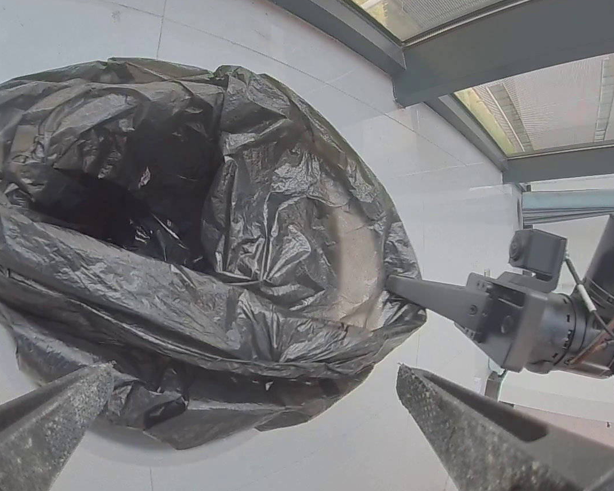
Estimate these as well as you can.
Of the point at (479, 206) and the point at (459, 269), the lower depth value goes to the point at (459, 269).
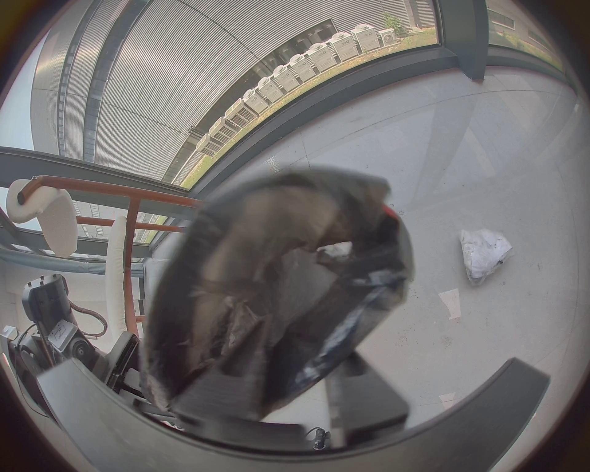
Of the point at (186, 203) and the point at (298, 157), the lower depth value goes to the point at (186, 203).
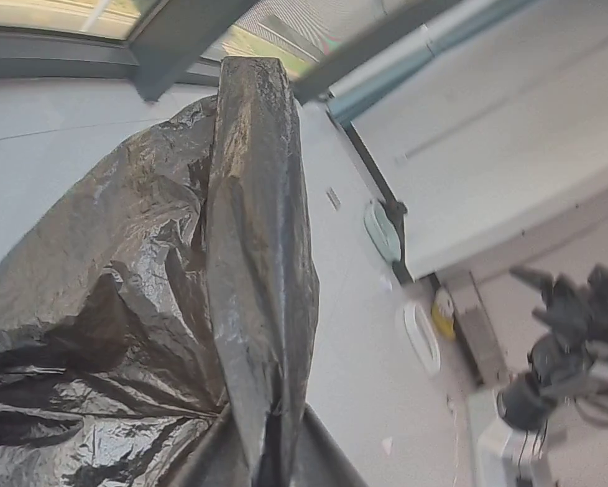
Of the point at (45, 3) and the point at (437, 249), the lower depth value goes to the point at (45, 3).
